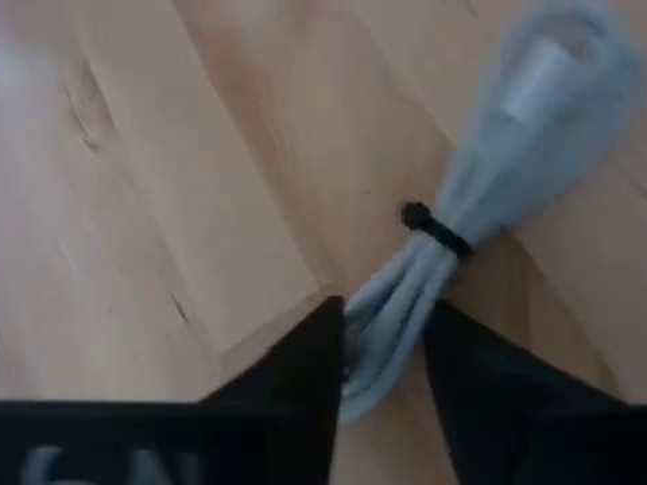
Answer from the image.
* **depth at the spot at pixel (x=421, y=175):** 12.1 centimetres
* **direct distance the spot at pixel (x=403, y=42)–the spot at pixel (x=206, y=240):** 8.8 centimetres
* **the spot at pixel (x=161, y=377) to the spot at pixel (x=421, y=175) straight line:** 10.6 centimetres
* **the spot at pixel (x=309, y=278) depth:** 13.0 centimetres
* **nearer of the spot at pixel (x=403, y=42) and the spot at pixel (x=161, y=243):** the spot at pixel (x=403, y=42)
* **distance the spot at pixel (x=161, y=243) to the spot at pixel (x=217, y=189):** 2.8 centimetres
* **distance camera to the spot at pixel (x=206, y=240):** 14.7 centimetres
